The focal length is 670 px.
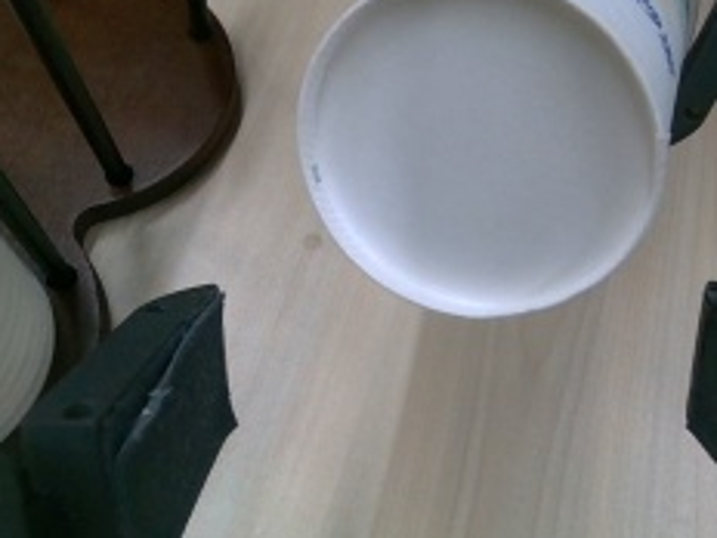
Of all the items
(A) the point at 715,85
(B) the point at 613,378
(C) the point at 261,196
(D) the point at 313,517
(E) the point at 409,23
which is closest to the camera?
(E) the point at 409,23

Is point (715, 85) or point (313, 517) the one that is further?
point (313, 517)

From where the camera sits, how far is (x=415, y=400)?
0.201 meters

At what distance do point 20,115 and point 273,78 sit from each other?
0.280 feet

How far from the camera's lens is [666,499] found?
7.55 inches

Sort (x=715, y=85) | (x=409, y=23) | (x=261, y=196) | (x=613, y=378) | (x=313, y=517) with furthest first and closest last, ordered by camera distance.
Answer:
(x=261, y=196), (x=613, y=378), (x=313, y=517), (x=715, y=85), (x=409, y=23)

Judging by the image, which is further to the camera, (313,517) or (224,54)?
(224,54)

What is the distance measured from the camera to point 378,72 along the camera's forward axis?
97 millimetres

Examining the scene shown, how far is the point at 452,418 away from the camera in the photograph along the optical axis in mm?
199

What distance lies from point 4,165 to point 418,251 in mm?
162

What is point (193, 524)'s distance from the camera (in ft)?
0.599

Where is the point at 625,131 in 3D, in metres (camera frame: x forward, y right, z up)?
(0.088, 0.036, 0.018)

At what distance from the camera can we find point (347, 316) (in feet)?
0.695

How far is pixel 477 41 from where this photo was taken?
0.090 meters

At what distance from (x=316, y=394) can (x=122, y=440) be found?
13.5cm

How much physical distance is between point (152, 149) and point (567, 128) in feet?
0.533

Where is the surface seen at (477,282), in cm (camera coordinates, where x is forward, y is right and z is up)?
(10.8, 1.9, -0.2)

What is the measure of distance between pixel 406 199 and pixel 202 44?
0.165 meters

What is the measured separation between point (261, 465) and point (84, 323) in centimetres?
6.5

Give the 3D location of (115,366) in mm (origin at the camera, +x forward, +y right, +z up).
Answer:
(75, -27, -11)

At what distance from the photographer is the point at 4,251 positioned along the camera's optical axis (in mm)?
165

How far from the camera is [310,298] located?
21.4 cm

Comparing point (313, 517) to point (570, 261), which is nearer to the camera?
point (570, 261)
